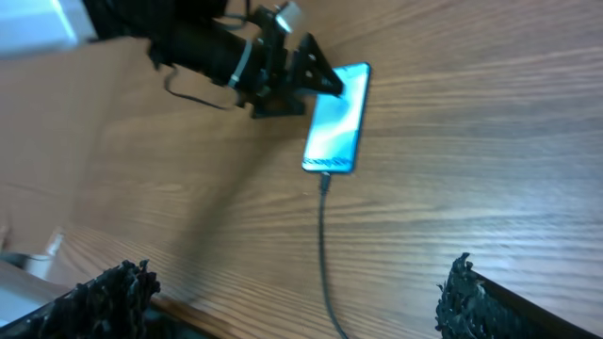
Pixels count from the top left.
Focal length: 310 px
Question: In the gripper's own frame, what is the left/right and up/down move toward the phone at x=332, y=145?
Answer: 4.1 cm right / 6.7 cm down

